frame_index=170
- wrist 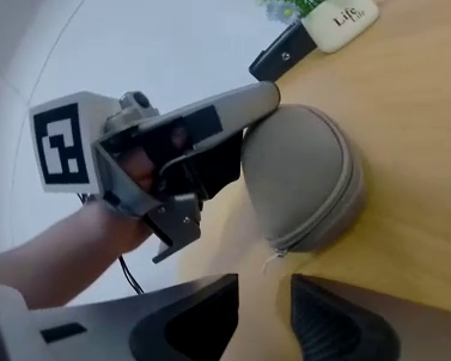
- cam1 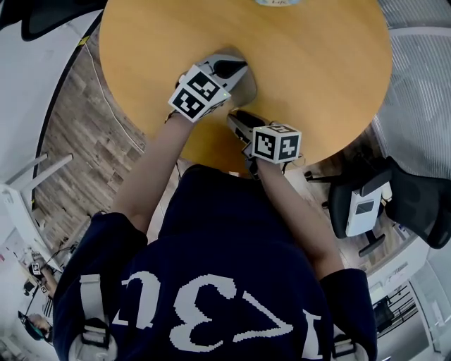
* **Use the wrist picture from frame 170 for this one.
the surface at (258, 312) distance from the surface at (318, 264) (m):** 0.066
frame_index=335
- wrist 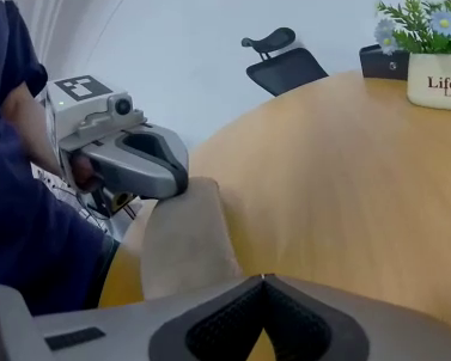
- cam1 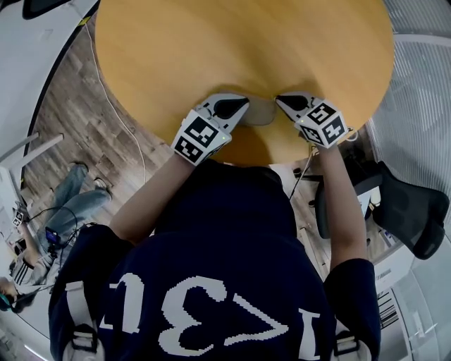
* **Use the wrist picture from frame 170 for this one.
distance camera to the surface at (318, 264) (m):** 0.099
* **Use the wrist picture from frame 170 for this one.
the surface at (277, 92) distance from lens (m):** 0.130
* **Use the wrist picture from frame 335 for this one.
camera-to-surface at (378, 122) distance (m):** 0.187
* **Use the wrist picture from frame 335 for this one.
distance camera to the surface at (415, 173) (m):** 0.102
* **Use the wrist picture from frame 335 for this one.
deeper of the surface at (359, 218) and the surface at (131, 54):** surface at (131, 54)
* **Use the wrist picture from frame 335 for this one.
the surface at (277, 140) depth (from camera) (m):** 0.299
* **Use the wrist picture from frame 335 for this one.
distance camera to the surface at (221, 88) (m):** 1.385
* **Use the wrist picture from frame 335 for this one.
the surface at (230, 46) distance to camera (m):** 1.167
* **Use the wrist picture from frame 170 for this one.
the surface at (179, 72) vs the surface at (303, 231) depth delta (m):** 0.984
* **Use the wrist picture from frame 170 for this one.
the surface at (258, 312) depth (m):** 0.122
